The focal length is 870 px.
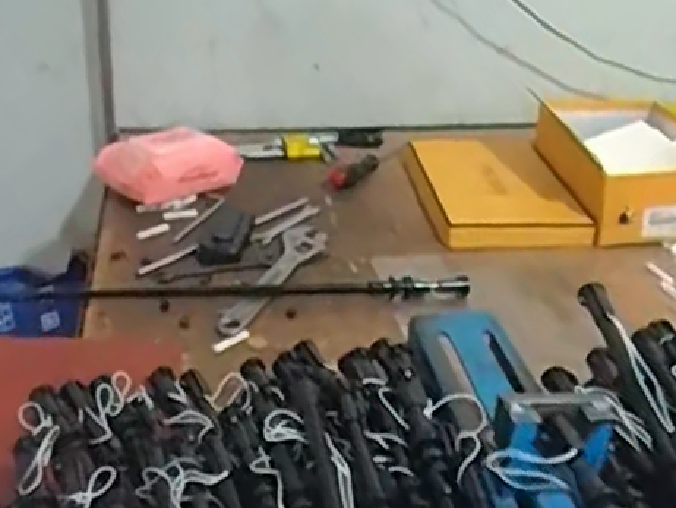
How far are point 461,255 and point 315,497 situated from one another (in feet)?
1.875

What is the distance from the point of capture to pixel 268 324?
0.953 meters

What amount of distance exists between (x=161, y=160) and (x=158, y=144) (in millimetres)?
40

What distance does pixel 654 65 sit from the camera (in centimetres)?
164.2

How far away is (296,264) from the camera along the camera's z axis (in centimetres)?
105.7

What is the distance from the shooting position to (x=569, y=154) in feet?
4.085

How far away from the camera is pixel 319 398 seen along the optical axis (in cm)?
66.4

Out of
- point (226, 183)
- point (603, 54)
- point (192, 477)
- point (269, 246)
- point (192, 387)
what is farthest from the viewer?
point (603, 54)

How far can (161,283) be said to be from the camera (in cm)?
101.1

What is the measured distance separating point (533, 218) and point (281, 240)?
344mm

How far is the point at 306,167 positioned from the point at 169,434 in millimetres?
713

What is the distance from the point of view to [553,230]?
116.0 cm

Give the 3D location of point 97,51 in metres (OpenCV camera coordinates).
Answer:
(-0.412, -0.345, 1.479)

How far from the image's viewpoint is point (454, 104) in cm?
166.5

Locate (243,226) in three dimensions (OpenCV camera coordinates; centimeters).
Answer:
(-12.3, -3.6, 113.6)

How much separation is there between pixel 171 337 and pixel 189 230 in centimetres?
26.6

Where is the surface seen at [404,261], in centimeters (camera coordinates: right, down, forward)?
(8.5, 0.9, 110.4)

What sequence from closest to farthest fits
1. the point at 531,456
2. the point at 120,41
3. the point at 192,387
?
the point at 531,456
the point at 192,387
the point at 120,41

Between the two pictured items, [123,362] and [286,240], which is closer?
[123,362]

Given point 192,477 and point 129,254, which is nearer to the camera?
point 192,477

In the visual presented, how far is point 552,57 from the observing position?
164.5 cm

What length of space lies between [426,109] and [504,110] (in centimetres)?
15.2

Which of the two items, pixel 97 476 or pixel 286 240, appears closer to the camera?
pixel 97 476
